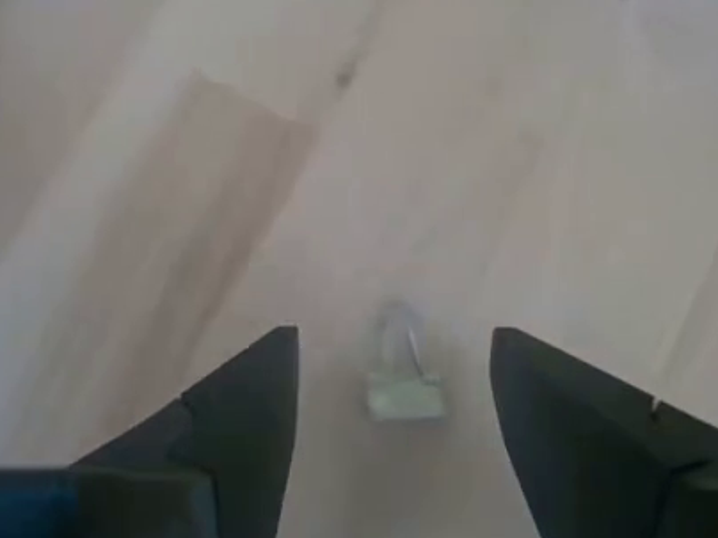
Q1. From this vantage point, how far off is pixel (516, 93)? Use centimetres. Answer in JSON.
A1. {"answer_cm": 13.5}

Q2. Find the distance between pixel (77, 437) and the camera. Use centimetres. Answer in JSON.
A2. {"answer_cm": 10.9}

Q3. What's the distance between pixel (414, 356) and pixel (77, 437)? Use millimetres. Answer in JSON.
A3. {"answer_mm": 69}

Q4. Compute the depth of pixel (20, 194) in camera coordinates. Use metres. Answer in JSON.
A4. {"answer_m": 0.116}

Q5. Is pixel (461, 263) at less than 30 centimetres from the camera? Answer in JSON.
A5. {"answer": true}

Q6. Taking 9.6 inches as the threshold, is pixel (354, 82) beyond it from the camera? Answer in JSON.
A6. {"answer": false}

